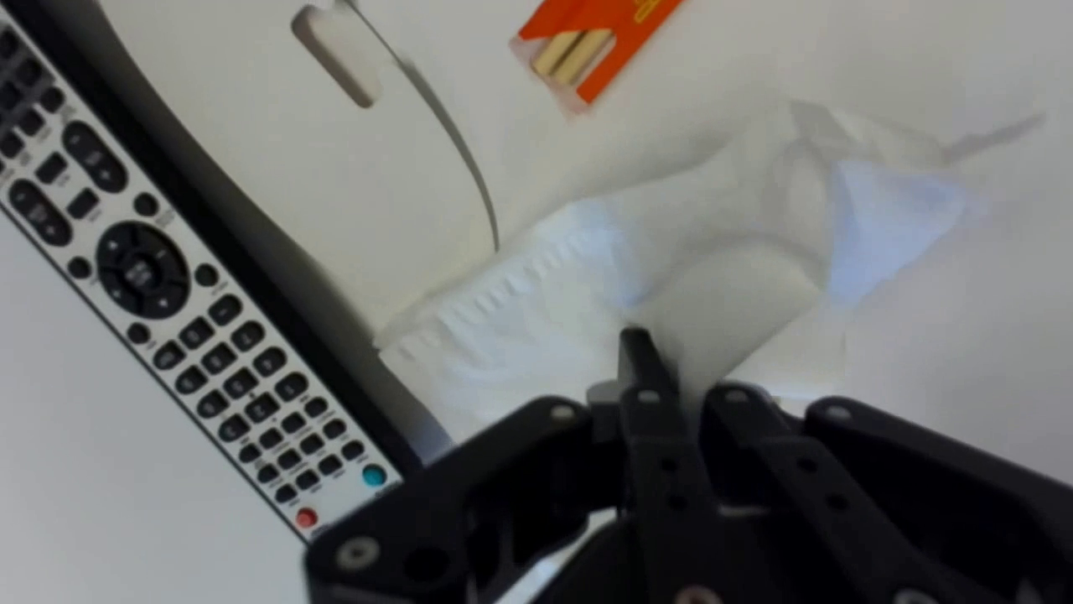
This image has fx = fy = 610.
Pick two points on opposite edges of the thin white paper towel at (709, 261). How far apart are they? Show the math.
Real size: about 16.7 cm
Edge pixels: (417, 396), (943, 154)
Size in pixels = sqrt((943 - 417)^2 + (396 - 154)^2) = 579 px
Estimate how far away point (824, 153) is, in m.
0.15
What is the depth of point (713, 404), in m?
0.13
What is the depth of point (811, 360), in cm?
16.9
